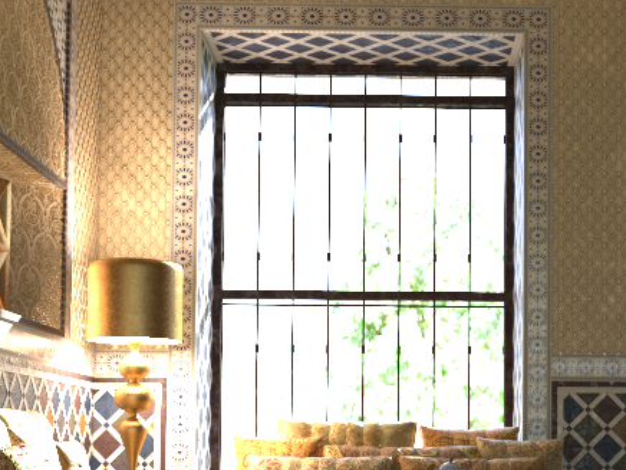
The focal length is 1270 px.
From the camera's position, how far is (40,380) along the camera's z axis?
9.40 meters

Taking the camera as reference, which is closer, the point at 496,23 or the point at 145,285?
the point at 145,285

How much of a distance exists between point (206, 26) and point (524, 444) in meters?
4.54

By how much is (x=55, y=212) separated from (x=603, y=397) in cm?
475

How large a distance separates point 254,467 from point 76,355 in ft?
5.60

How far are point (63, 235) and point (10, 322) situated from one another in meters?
1.49

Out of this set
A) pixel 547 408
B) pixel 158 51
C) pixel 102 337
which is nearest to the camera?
pixel 102 337

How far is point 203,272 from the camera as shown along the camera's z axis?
11.4 metres

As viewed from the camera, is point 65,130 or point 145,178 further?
point 145,178

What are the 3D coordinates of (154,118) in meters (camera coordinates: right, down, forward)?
(-1.36, -0.98, 11.34)

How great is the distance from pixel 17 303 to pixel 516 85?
505cm

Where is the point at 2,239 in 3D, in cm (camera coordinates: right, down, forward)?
(-223, 5, 944)

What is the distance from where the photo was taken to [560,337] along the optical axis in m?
10.8

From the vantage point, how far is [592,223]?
1092cm

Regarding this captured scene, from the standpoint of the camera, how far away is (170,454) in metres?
10.8

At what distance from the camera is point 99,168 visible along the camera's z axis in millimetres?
11294

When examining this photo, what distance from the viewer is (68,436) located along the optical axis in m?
10.1

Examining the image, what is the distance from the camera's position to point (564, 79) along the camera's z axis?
1114 cm

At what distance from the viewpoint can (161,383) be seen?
1095 cm

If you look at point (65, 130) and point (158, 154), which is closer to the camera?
point (65, 130)

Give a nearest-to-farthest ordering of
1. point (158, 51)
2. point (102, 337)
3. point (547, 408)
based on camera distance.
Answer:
1. point (102, 337)
2. point (547, 408)
3. point (158, 51)

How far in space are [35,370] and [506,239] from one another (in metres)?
4.73

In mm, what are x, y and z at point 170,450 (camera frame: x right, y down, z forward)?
(-1218, 1834, 10841)
